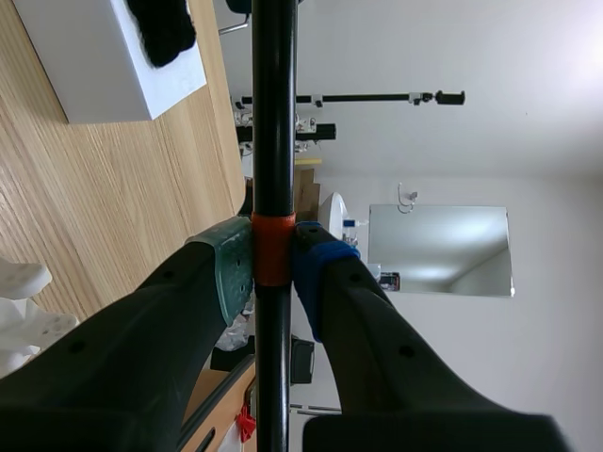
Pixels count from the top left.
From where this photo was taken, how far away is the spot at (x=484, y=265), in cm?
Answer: 243.9 cm.
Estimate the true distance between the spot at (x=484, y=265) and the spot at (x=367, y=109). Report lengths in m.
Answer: 1.315 m.
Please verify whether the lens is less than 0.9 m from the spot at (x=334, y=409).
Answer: Nope.
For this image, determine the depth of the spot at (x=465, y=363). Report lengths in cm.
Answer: 228.1 cm.
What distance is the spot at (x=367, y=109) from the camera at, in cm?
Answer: 198.4 cm.
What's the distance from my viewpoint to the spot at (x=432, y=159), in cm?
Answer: 239.2 cm.
